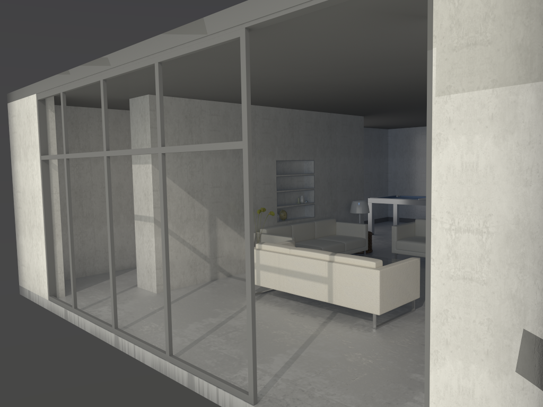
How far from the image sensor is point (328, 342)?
14.0 feet

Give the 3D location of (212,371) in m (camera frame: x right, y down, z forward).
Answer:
(-0.47, 1.32, 3.70)

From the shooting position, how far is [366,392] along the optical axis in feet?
10.9

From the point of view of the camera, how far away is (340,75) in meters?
4.77

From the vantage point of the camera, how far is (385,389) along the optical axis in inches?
132

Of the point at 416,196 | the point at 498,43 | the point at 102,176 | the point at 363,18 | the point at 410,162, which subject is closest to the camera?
the point at 498,43

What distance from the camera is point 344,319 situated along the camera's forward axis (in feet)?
16.0

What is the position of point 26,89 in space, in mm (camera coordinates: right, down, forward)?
(-3023, -1409, 5797)

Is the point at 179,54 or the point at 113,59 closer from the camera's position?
the point at 179,54

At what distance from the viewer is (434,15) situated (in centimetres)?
208

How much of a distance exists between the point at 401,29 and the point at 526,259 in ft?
6.21

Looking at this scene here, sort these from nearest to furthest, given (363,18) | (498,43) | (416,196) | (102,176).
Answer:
(498,43) < (363,18) < (102,176) < (416,196)

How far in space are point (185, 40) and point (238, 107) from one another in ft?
11.3

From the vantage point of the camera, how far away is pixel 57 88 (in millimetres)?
5131

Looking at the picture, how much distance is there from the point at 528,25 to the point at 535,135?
0.43 meters

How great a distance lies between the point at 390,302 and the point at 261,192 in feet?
10.3

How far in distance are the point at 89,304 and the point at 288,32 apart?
4.05 metres

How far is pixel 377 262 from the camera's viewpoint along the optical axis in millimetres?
4595

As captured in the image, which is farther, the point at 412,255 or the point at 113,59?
the point at 412,255

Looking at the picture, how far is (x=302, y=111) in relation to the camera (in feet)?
25.6

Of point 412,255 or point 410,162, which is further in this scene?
point 410,162

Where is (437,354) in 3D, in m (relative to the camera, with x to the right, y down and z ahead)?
(0.77, 0.70, 2.18)

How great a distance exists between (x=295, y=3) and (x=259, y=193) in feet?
15.3
